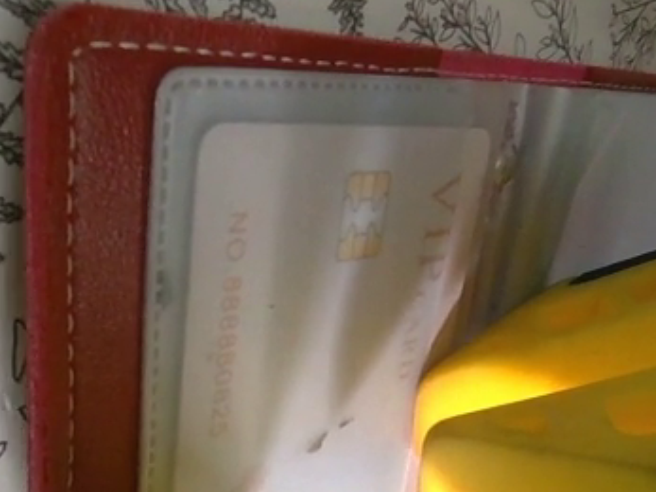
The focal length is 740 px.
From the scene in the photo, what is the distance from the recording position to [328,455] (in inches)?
4.20

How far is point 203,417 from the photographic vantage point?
0.283 feet

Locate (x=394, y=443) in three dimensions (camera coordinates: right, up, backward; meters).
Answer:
(0.011, -0.032, -0.119)

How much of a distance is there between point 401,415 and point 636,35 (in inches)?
3.43

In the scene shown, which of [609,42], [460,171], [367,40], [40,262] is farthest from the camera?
[609,42]

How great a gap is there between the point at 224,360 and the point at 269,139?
0.026 m

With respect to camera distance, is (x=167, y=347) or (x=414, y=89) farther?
(x=414, y=89)

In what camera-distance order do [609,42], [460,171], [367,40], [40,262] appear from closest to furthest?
1. [40,262]
2. [367,40]
3. [460,171]
4. [609,42]

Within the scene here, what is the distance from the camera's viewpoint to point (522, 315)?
128 millimetres

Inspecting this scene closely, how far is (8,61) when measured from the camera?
6.6 cm

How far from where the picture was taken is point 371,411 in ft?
0.368

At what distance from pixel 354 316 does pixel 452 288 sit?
0.024 meters

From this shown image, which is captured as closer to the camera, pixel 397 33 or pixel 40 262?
pixel 40 262

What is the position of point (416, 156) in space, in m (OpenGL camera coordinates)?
(0.012, 0.012, -0.104)

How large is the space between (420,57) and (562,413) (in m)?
0.048

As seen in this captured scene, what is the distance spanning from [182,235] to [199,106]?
13 millimetres

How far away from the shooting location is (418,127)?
10.3 cm

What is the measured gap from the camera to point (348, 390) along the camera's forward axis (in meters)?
0.106

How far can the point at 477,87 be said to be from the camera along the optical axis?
11.1cm

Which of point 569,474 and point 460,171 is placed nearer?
point 569,474

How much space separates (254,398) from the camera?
9.2 cm

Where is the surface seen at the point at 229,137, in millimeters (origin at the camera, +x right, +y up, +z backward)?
(-11, 11, -79)

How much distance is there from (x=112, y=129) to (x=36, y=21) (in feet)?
0.038
